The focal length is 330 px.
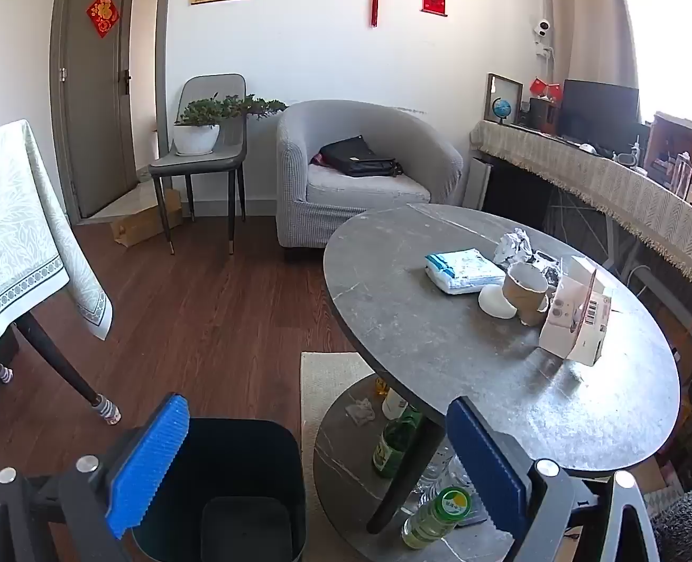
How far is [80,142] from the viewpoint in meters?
1.533

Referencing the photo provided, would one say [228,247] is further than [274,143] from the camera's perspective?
No

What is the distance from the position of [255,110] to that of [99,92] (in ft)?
5.000

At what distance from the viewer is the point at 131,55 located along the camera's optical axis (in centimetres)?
176.1

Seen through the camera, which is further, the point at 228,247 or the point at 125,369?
the point at 228,247

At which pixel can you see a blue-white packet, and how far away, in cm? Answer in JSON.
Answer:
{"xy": [463, 270], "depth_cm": 30.0}

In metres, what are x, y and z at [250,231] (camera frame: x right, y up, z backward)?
(-0.483, 0.255, -1.594)

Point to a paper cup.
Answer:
(526, 285)

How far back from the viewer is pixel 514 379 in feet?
0.687

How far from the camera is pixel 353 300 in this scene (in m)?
0.273

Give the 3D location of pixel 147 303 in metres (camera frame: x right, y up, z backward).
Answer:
(-0.724, -0.072, -1.031)

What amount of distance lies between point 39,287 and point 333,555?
0.691m

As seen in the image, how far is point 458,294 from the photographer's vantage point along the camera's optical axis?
299 mm

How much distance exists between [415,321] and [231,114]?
4.524 feet

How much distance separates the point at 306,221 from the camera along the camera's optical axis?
1186 mm

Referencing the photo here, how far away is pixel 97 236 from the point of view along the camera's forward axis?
4.899 feet

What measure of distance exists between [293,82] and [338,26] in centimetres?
39.6

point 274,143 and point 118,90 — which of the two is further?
point 118,90

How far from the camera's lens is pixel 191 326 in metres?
0.956

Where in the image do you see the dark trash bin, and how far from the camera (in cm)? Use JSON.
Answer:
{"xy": [233, 499], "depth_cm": 51.3}
